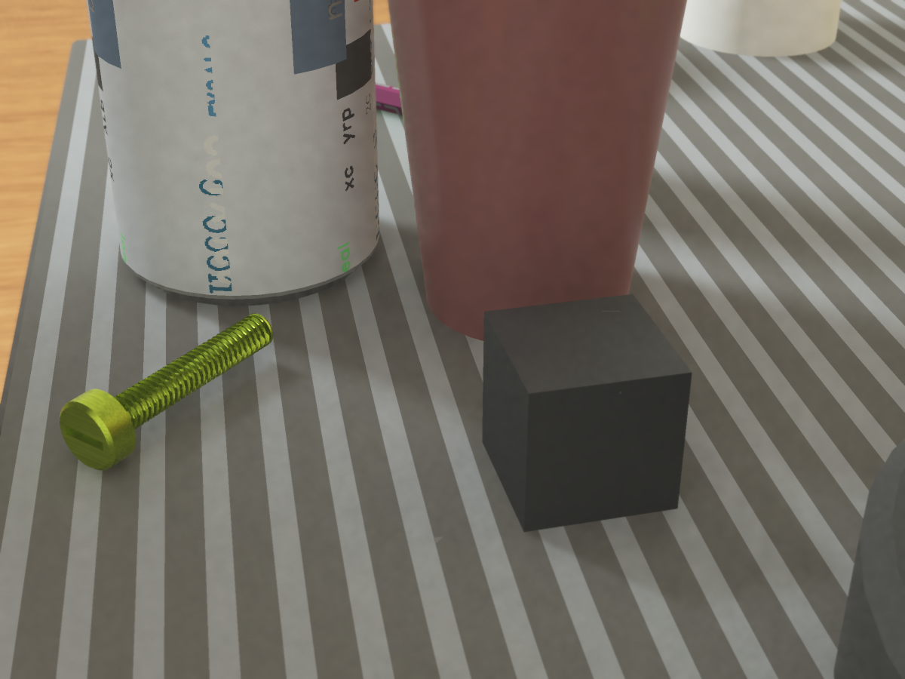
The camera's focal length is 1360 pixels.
The spot at pixel (663, 479) and the spot at pixel (299, 29) differ in depth, and the closer of them is the spot at pixel (663, 479).
The cube at (583, 411) and the spot at pixel (608, 148) differ in depth, and the closer of them is the cube at (583, 411).
The bolt at (116, 419) and the spot at pixel (380, 169) differ in depth, and the closer of them is the bolt at (116, 419).
